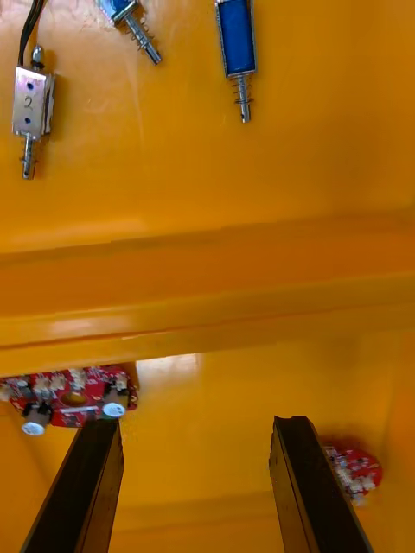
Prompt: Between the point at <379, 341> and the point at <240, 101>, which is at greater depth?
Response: the point at <379, 341>

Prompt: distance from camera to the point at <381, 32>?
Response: 160 millimeters

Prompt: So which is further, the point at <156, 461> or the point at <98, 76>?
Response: the point at <156, 461>

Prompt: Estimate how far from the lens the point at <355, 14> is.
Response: 157 millimeters

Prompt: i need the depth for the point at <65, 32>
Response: 155 millimeters

